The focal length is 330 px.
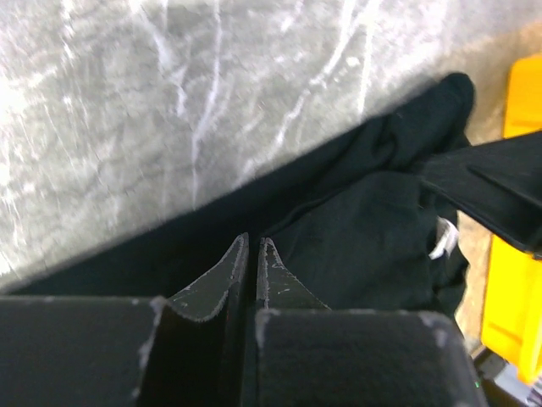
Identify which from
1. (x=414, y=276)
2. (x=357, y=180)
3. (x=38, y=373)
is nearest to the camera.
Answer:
(x=38, y=373)

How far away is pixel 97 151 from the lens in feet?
0.460

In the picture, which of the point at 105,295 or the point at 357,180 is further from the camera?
the point at 357,180

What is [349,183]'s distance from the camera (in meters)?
0.202

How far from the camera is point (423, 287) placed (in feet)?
0.873

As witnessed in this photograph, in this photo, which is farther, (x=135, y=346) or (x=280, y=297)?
(x=280, y=297)

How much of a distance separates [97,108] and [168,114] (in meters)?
0.029

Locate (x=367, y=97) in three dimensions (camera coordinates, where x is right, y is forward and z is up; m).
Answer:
(0.062, 0.209, 0.069)

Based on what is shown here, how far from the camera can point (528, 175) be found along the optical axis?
0.560ft

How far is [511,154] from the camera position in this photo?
0.175 m

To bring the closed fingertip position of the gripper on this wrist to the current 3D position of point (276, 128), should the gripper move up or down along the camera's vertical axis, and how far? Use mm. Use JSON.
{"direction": "up", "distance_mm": 60}

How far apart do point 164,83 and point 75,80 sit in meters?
0.035

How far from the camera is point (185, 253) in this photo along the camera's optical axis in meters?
0.168

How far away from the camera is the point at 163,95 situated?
14.7cm

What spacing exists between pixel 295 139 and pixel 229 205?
0.180 ft

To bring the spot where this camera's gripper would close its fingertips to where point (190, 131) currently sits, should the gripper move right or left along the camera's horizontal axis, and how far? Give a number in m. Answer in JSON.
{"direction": "left", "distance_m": 0.032}

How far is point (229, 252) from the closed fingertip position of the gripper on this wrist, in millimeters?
31

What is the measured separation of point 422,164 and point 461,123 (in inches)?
1.87

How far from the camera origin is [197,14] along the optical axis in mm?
145

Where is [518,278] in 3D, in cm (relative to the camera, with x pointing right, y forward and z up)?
(26.2, 34.5, -7.7)

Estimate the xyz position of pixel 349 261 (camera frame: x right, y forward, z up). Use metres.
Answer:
(0.054, 0.224, -0.038)

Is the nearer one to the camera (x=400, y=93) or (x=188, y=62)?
(x=188, y=62)

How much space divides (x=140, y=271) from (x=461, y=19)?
0.270m

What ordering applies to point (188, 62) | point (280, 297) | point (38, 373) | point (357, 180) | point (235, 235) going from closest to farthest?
point (38, 373)
point (280, 297)
point (188, 62)
point (235, 235)
point (357, 180)

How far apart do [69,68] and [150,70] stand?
30 mm

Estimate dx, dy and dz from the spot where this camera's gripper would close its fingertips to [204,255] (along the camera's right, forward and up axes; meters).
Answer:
(-0.028, 0.023, -0.008)

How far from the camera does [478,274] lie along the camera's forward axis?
371 mm
